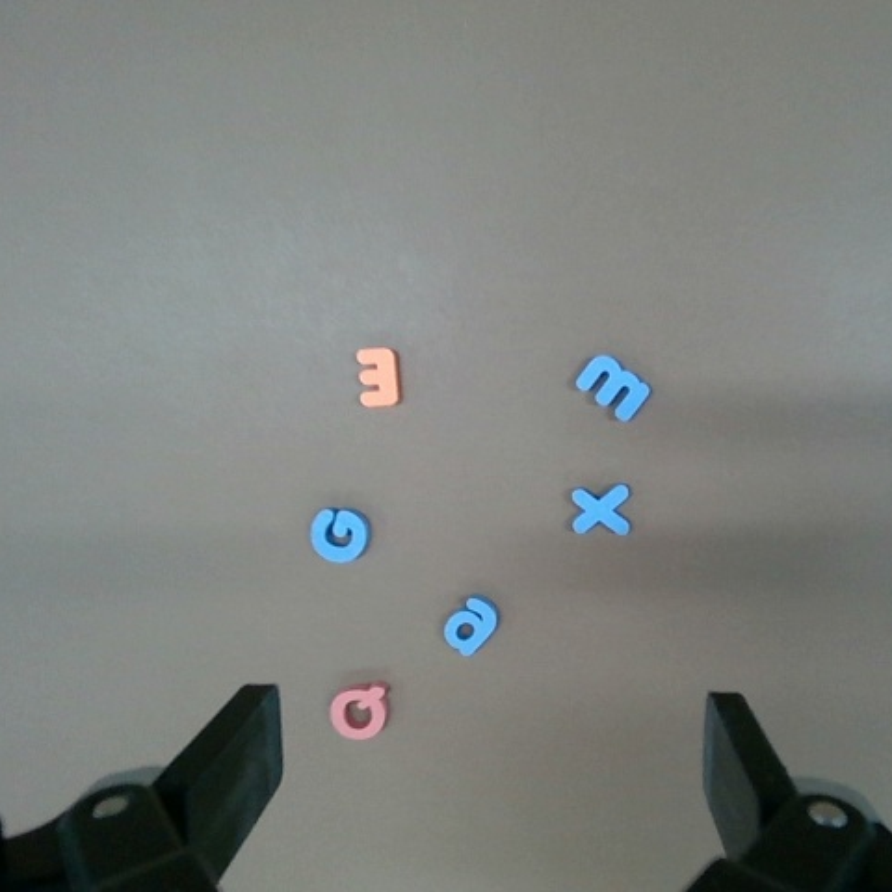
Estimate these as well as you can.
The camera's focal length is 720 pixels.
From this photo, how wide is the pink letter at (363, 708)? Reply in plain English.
The pink letter at (363, 708) is approximately 35 millimeters in width.

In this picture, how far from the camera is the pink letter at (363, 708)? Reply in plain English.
The pink letter at (363, 708) has a depth from the camera of 432 millimeters.

